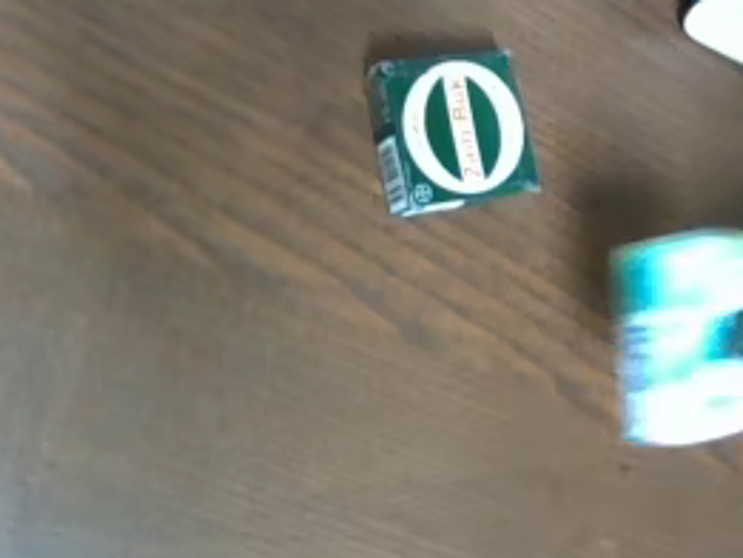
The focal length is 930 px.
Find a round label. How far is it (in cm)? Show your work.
Pixel: (462, 115)
Edges: (417, 81), (507, 171)
Size in pixels = sqrt((507 - 417)^2 + (171 - 81)^2) = 127 px
Real size ≈ 5.5 cm
Depth = focal length * real size / size in pixels = 930 * 5.5 / 127 = 40.3 cm
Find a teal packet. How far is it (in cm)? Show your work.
Pixel: (698, 274)
Edges: (694, 234), (706, 439)
Size in pixels = sqrt((706 - 694)^2 + (439 - 234)^2) = 205 px
Real size ≈ 7.6 cm
Depth = focal length * real size / size in pixels = 930 * 7.6 / 205 = 34.5 cm
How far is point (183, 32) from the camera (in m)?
0.383
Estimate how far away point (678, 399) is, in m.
0.339
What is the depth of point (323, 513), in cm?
38.5
